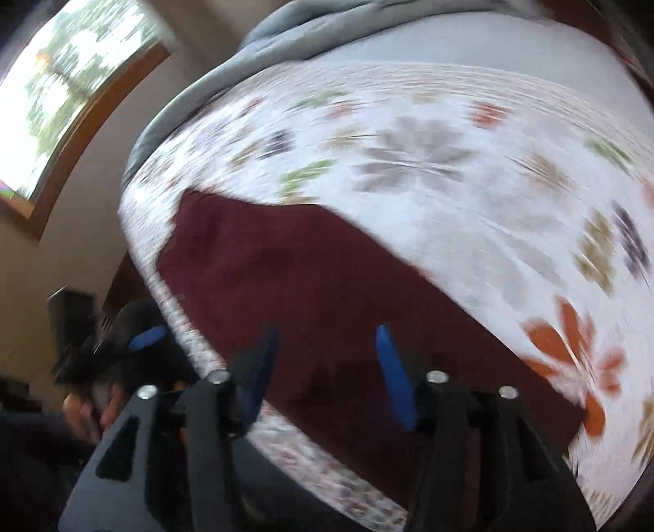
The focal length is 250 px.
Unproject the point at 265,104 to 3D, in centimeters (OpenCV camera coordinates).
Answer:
(-17.4, -44.9, 56.6)

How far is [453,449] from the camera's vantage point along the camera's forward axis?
49 millimetres

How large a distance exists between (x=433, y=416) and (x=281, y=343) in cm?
22.6

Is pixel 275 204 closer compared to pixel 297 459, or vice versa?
pixel 297 459

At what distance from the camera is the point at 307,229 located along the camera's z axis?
30.2 cm

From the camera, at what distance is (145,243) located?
0.505m

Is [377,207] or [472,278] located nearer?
[472,278]

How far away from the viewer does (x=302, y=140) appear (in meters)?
0.436

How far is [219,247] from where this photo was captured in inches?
14.35

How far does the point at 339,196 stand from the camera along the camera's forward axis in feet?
1.087

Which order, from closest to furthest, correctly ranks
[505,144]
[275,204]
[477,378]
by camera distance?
[477,378] → [505,144] → [275,204]

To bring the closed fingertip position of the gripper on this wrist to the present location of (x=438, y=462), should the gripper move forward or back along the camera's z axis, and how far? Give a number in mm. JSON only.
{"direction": "back", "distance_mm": 83}

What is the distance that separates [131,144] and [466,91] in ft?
5.306

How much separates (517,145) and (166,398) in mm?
420

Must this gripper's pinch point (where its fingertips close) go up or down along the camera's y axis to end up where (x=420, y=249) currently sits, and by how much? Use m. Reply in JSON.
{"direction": "up", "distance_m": 0.057}

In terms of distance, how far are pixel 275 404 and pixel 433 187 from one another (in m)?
0.312

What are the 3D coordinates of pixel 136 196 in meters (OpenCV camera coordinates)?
(-0.652, -0.247, 0.642)

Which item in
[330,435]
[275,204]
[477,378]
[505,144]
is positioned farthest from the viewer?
[275,204]

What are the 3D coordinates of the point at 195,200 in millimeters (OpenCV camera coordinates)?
(-227, -116, 373)

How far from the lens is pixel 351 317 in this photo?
0.819 feet

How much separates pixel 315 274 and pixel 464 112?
1.150 ft

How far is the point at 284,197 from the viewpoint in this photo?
37.6cm

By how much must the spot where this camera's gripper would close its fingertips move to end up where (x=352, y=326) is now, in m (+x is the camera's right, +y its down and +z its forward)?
(0.022, 0.021, 0.117)

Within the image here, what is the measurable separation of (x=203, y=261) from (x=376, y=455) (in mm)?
357

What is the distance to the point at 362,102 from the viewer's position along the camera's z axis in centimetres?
42.8

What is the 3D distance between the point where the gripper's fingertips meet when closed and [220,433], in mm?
82

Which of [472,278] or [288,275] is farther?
[288,275]
